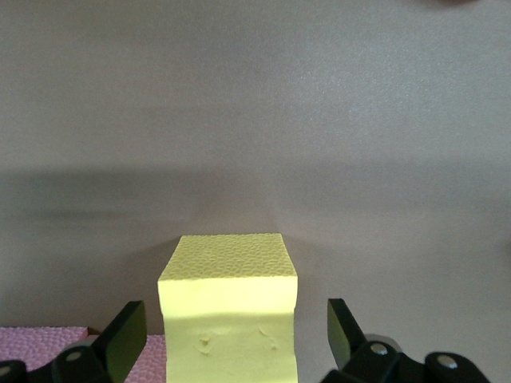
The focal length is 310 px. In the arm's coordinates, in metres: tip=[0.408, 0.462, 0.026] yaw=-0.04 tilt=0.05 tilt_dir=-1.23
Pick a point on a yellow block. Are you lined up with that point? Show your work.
Yellow block: pixel (229, 315)
Where the gripper would land: (236, 305)
Offset right in the picture ~ -0.002 m
Offset up in the picture ~ 0.013 m (measured in the arm's xy plane; from this camera angle, the point appears below the landing spot)
Picture right, in the arm's axes = (cos(yaw), sin(yaw)) = (cos(-0.04), sin(-0.04)) = (0.999, -0.040)
Picture up, in the arm's axes = (-sin(yaw), cos(yaw)) = (0.040, 0.999)
Move = offset right * picture right + offset up * picture up = -0.002 * (0.999, -0.040) + 0.013 * (0.040, 0.999) = (-0.001, 0.013) m
New position = tip + move = (0.408, 0.462) + (-0.001, 0.013) = (0.407, 0.475) m
Length of the move = sqrt((-0.001)**2 + 0.013**2) = 0.013 m
Lined up (within 0.02 m)? 0.013 < 0.02, so yes
